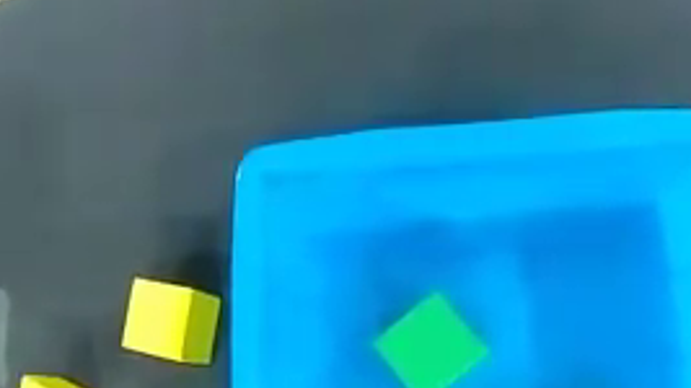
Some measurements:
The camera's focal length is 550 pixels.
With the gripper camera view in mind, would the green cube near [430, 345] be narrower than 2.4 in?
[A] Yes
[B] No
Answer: [A] Yes
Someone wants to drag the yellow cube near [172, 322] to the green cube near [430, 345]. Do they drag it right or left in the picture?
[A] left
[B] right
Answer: [B] right
